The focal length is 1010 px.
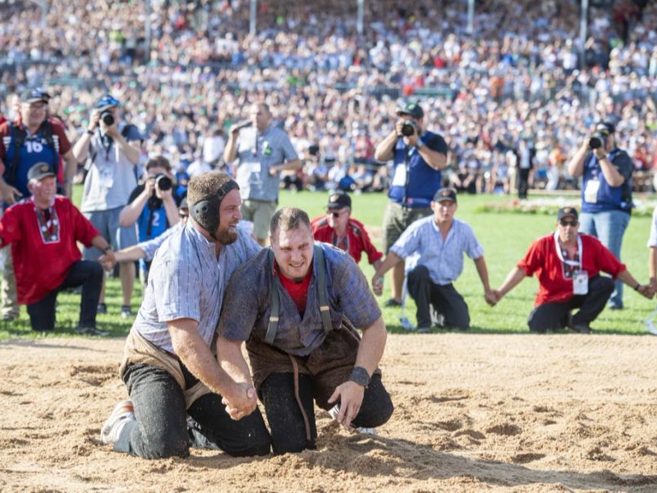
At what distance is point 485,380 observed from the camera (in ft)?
27.4

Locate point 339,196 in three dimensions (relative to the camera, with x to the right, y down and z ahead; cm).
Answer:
(12, -54, 1096)

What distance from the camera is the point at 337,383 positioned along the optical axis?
20.5ft

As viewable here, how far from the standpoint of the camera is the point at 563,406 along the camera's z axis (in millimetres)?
7402

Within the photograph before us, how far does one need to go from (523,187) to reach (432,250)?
776 inches

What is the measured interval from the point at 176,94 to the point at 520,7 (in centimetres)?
1588

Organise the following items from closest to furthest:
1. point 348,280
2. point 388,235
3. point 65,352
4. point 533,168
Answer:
point 348,280
point 65,352
point 388,235
point 533,168

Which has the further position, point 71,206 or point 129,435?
point 71,206

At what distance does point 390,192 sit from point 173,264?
6.91 metres

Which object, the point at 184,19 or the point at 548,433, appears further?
the point at 184,19

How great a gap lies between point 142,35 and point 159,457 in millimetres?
39775

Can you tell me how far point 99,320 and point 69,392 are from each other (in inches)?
139

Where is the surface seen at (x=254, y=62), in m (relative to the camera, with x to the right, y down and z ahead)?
(-3.00, -7.54, 41.18)

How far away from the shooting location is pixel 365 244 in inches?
445

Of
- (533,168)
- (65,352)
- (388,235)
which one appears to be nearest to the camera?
(65,352)

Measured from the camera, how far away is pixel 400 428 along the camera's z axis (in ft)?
22.0

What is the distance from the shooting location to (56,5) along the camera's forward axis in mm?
47430

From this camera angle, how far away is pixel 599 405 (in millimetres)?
7421

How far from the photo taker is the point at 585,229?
12.6 m

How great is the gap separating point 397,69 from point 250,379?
3446 cm

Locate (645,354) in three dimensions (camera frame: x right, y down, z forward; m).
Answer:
(2.97, 1.01, 9.50)

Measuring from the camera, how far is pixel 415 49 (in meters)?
40.9

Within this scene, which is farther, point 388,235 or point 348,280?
point 388,235
